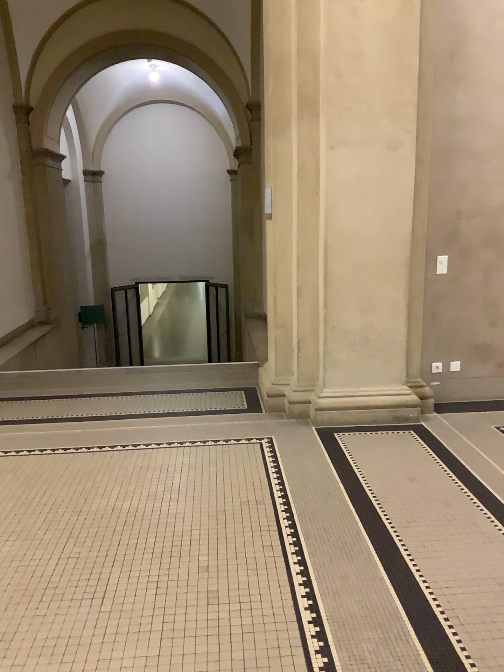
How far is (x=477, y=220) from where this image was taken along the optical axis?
4469mm

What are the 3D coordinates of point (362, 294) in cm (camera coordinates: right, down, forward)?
(83, -26, 418)

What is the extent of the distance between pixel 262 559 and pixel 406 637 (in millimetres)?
740

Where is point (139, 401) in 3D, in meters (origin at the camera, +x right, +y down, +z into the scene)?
(-0.95, 0.62, 4.75)

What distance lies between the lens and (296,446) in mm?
3916

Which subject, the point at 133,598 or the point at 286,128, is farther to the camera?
the point at 286,128

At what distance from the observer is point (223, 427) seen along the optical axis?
427cm

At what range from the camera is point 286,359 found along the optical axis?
457 centimetres

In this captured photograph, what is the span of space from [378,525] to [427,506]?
0.34m

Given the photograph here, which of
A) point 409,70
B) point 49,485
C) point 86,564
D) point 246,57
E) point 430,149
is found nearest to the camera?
point 86,564

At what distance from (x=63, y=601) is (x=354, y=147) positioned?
3.28 metres

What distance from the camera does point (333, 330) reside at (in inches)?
166

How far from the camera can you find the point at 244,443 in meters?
3.99

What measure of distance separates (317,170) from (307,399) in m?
1.73

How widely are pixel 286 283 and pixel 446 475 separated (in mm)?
1855

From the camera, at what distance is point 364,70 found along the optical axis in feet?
12.6

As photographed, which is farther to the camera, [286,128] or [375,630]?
[286,128]

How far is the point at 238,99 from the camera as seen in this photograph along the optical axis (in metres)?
4.87

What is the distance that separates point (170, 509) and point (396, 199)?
2635 millimetres

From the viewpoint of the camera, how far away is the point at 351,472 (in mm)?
3482

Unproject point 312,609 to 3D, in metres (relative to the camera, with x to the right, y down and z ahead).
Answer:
(0.25, 1.14, 2.27)

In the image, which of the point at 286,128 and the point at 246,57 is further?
the point at 246,57

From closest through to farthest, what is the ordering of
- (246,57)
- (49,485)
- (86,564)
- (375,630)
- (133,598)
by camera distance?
(375,630) → (133,598) → (86,564) → (49,485) → (246,57)
